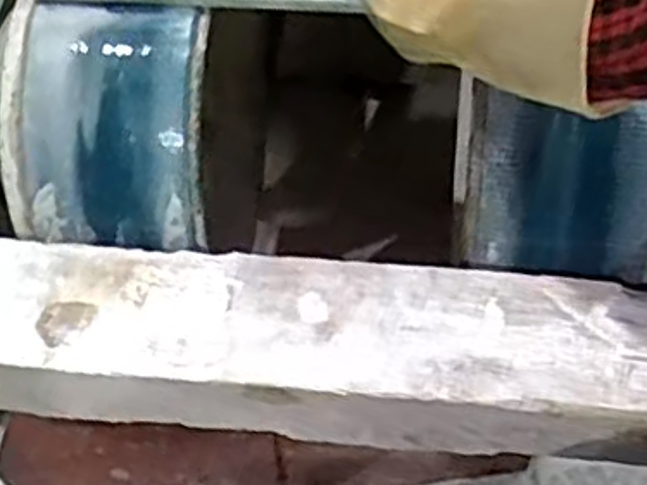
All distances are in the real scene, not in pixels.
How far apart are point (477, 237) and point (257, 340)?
0.166 meters

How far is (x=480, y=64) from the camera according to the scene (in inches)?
22.09

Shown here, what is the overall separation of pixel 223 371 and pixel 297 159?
2.833 feet

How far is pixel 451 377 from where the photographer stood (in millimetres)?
607

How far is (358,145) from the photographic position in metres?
1.495

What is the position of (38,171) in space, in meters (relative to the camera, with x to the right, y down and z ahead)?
(-0.193, -0.048, 0.660)

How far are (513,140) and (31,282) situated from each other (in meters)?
0.337

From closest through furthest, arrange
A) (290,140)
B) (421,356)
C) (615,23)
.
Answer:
(615,23) → (421,356) → (290,140)

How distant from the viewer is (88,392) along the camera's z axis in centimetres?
64.5

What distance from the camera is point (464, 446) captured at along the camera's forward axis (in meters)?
0.660

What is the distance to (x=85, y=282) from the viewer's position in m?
0.657

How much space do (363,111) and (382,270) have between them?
2.735ft

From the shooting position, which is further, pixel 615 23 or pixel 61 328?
pixel 61 328

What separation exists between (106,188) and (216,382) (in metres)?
0.157

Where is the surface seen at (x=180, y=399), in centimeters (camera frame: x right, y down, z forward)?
(-9.3, 10.2, 63.5)

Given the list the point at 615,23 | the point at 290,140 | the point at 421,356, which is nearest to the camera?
the point at 615,23

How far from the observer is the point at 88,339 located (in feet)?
2.068

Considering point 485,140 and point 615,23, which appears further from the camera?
point 485,140

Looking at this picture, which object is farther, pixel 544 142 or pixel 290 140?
pixel 290 140

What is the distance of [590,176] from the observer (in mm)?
646

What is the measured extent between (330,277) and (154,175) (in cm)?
14.0

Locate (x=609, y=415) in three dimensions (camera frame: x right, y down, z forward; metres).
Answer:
(0.175, 0.106, 0.598)

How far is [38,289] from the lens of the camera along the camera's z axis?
65.9 centimetres
